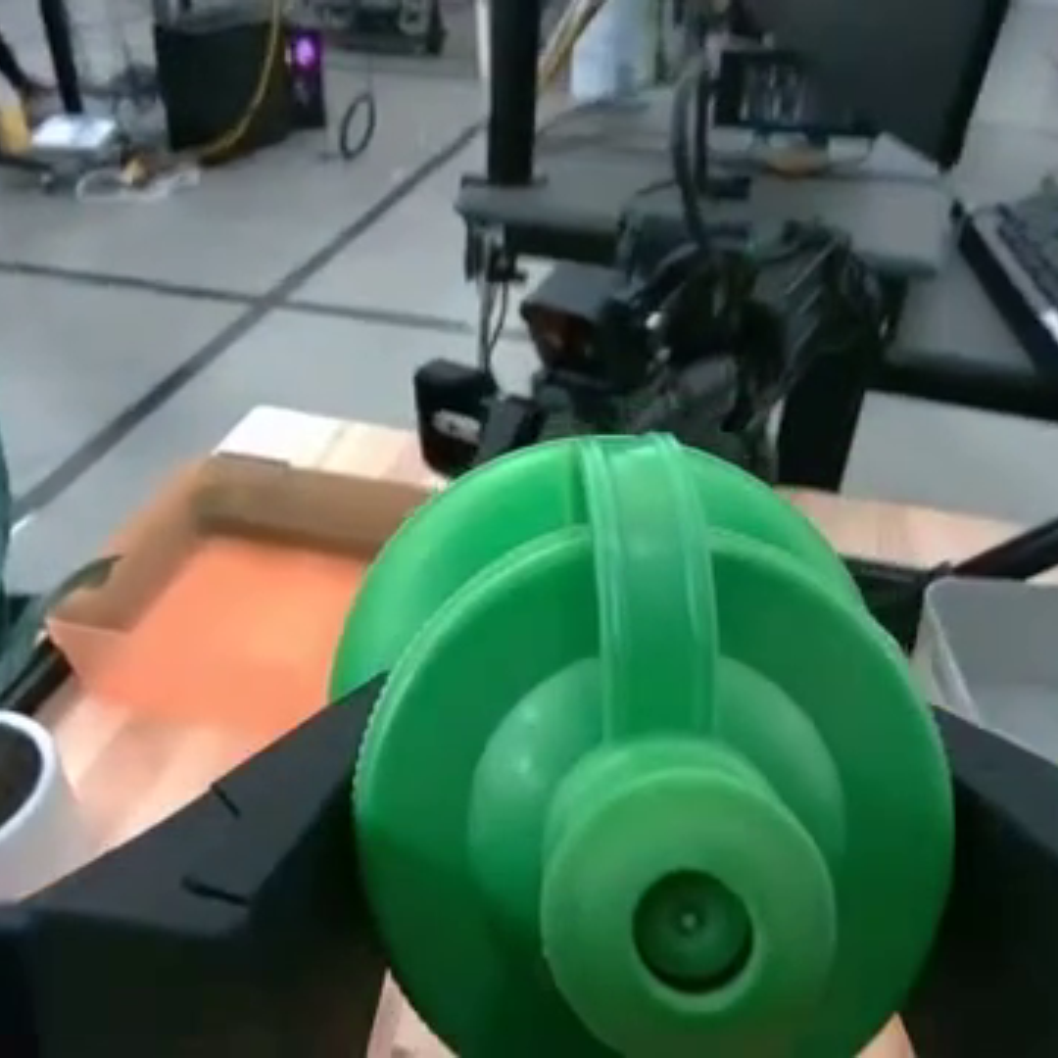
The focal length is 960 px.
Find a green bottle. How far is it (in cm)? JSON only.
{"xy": [653, 777], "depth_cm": 6.2}
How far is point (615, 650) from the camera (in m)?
0.07
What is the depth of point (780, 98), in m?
1.01
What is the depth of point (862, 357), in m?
0.88
